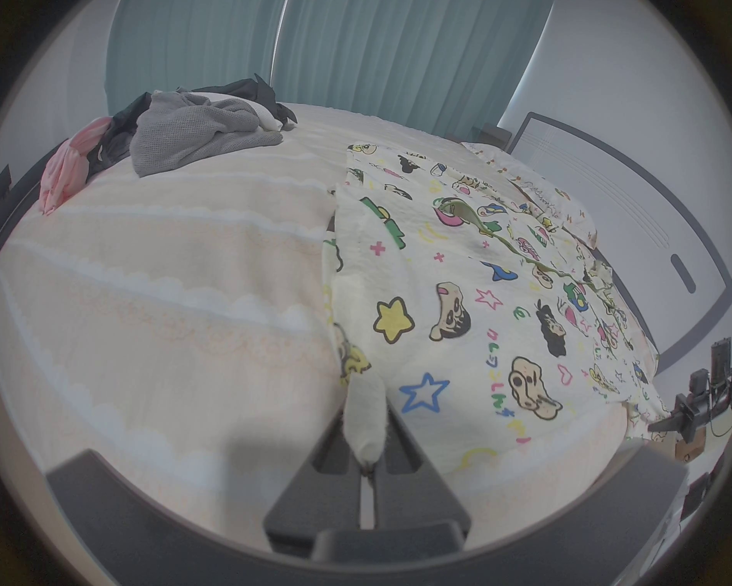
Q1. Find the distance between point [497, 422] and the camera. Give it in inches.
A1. I'd estimate 3.3 inches.

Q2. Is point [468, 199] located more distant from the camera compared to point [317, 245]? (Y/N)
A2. Y

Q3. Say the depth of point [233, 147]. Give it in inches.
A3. Somewhere near 8.6 inches.

